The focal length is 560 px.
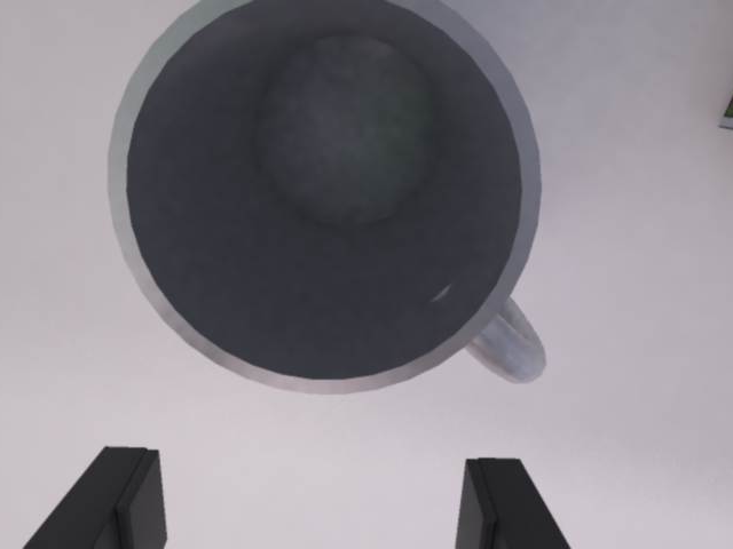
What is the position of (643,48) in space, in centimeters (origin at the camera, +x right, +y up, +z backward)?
(8.9, 7.3, -18.3)

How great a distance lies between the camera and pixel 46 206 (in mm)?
201

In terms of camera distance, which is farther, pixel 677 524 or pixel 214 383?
pixel 677 524

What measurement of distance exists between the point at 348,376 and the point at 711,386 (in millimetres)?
189

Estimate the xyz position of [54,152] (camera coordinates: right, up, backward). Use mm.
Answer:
(-110, 43, -194)

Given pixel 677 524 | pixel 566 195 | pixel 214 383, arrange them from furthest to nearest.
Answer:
1. pixel 677 524
2. pixel 214 383
3. pixel 566 195

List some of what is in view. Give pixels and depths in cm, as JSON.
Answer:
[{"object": "mug", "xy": [329, 191], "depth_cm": 19.5}]

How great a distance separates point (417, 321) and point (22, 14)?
0.169 metres

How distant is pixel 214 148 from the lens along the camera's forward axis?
0.139 m

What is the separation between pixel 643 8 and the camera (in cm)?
17.9

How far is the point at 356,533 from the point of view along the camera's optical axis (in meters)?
0.251

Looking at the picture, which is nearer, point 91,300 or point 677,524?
point 91,300

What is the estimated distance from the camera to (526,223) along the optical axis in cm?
8.9

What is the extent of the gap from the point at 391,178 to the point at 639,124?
8.5cm

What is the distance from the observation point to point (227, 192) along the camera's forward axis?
0.146 m

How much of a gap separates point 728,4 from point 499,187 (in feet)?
0.445

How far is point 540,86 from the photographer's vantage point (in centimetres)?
18.7

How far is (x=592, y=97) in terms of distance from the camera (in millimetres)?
188
